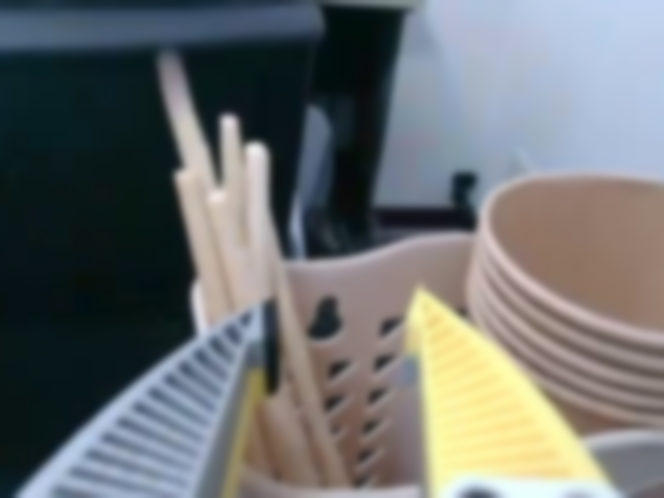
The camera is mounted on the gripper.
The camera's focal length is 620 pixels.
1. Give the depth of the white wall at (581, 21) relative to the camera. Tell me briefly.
Roughly 49.4 inches.
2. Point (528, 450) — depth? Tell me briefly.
3.4 inches or so.
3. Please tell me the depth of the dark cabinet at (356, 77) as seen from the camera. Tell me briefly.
Estimated at 58.1 inches.
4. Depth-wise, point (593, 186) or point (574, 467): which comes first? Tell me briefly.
It looks like point (574, 467) is nearer.
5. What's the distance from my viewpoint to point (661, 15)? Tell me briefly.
41.0 inches, roughly.
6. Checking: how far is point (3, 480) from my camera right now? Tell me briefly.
11.2 inches from the camera.
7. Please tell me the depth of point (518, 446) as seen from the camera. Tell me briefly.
Roughly 3.4 inches.
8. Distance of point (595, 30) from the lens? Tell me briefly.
Maybe 47.8 inches.
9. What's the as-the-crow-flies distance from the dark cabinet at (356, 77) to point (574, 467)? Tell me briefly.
Looks like 57.5 inches.
